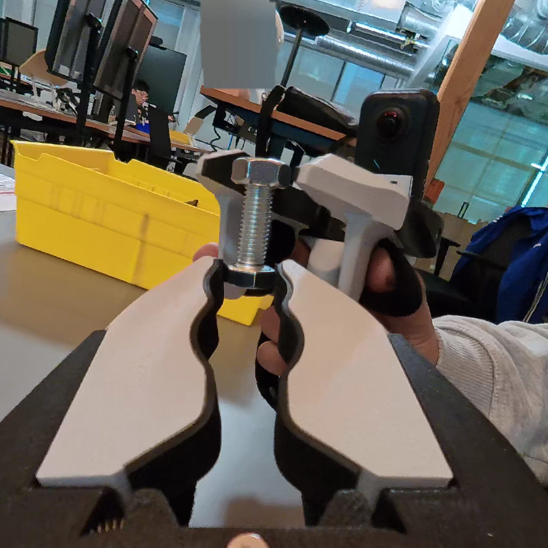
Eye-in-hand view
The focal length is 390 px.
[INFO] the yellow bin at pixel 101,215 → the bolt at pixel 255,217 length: 0.308 m
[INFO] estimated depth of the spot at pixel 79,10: 0.984 m
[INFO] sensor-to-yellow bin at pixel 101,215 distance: 0.381 m
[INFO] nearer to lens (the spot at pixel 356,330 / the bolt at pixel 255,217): The spot at pixel 356,330
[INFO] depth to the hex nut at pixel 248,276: 0.126 m
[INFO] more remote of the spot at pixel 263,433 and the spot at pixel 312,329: The spot at pixel 263,433
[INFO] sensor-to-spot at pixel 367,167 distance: 0.257 m
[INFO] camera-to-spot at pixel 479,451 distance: 0.068 m
